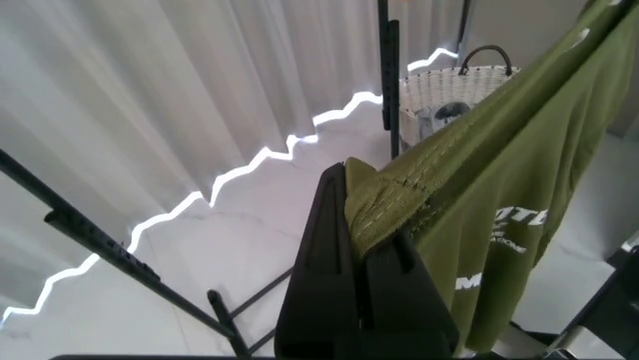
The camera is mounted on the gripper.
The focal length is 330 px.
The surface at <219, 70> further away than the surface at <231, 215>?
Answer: No.
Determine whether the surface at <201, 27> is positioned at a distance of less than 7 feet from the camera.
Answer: Yes.
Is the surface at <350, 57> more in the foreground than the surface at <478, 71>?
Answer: No.
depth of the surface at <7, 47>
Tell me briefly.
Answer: Close to 2.8 feet.
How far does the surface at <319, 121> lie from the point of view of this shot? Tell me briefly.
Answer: 5.4 feet or so.
